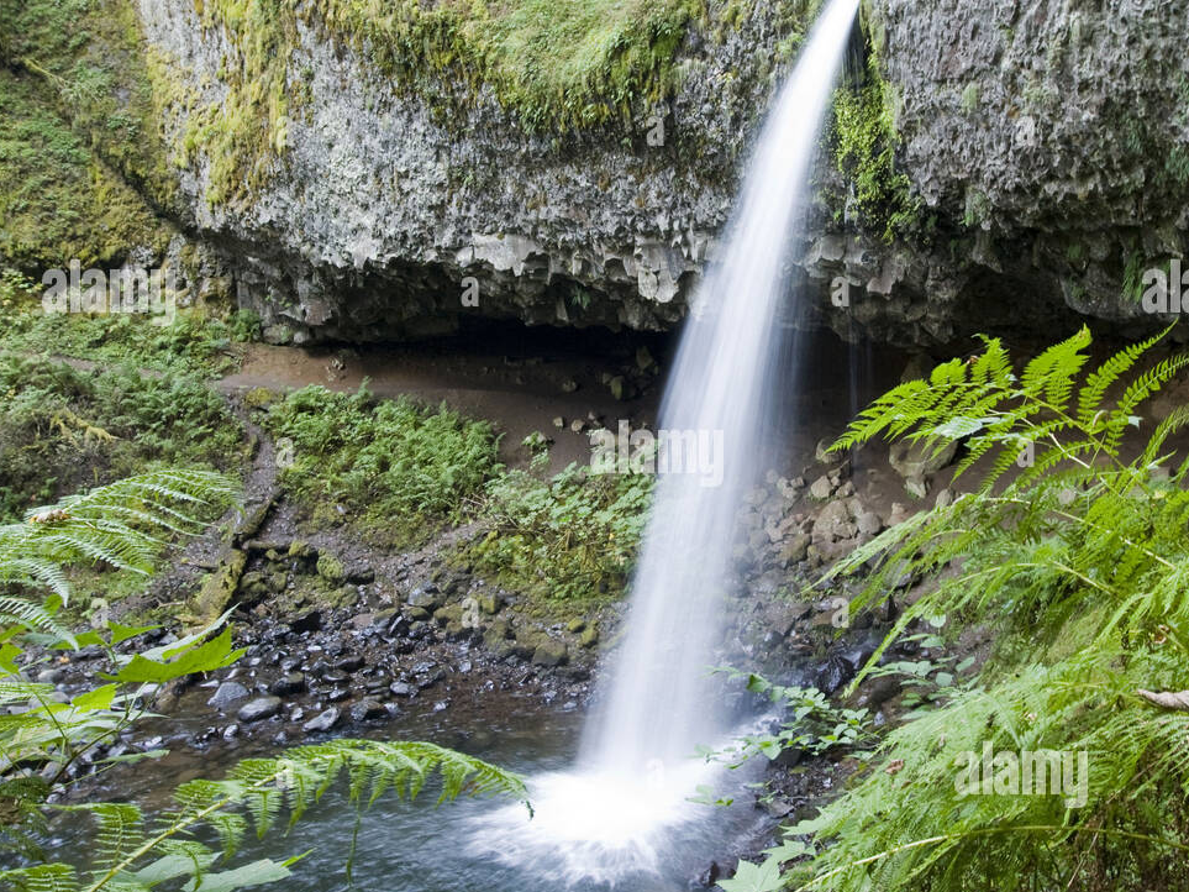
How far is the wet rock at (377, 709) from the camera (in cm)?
754.7
